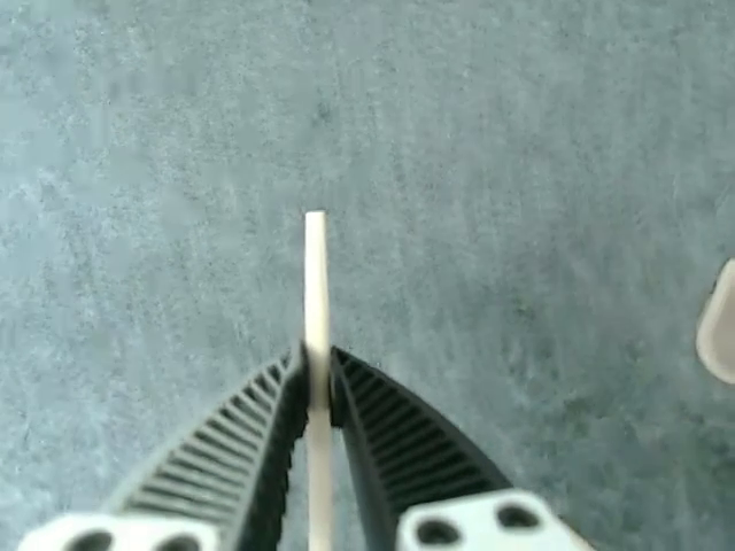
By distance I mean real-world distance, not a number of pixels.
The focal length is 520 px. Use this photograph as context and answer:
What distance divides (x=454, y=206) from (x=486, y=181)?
2.0cm

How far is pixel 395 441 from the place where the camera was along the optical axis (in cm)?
9.7

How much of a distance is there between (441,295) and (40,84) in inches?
8.55

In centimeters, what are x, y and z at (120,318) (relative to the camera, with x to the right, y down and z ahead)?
(-11.2, 2.2, 24.7)

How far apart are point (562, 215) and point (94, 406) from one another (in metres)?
0.238

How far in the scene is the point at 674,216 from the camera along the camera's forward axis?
0.253 m

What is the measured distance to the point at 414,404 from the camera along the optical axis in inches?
4.28

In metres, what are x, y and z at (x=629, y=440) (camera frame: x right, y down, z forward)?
(0.128, 0.079, 0.247)

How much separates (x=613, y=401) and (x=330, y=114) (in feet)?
0.628

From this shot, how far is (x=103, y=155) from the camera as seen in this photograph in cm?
25.1

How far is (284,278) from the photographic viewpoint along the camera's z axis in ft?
0.815

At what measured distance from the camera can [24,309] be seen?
0.247 metres

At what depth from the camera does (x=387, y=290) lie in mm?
249

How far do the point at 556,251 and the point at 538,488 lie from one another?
111mm

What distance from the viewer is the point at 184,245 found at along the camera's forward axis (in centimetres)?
24.9

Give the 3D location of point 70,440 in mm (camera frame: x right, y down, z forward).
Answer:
(-134, 78, 244)

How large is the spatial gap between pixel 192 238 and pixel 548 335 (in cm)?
17.5

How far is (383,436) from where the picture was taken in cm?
9.9
